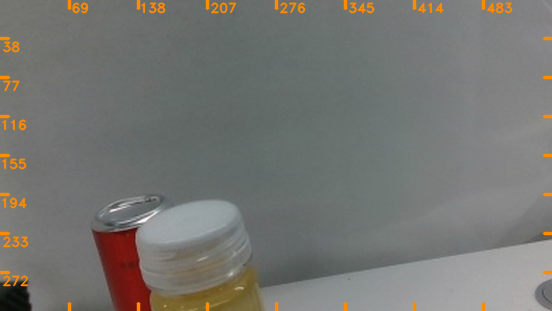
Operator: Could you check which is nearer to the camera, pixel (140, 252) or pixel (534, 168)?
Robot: pixel (140, 252)
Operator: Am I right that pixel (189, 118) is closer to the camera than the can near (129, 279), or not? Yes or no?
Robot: no
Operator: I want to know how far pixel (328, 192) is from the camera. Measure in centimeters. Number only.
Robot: 61.7
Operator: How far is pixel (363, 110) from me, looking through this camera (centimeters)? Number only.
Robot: 59.6
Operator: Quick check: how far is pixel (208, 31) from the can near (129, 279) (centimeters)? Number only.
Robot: 23.8
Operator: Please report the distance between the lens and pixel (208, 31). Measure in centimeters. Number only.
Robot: 56.5
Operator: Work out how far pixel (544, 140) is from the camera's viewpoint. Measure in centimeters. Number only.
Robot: 62.2
